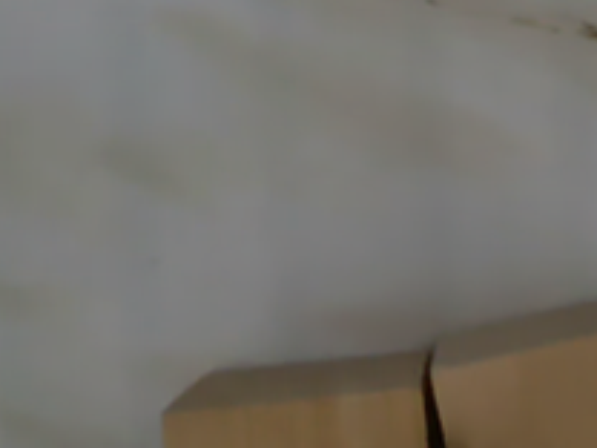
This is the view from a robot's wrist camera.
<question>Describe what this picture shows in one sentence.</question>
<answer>Two light tan, wood-like pieces sit side by side with a narrow dark gap between them, in front of a blurry grey surface with faint smudges.</answer>
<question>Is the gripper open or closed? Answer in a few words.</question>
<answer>Can't tell from this view</answer>
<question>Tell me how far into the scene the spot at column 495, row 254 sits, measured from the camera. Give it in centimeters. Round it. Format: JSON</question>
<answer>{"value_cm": 35}</answer>
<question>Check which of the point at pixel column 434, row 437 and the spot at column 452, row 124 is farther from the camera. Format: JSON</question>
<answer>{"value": "spot at column 452, row 124"}</answer>
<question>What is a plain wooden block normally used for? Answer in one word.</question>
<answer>Building</answer>
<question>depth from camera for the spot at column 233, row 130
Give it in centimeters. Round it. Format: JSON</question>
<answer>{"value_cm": 35}</answer>
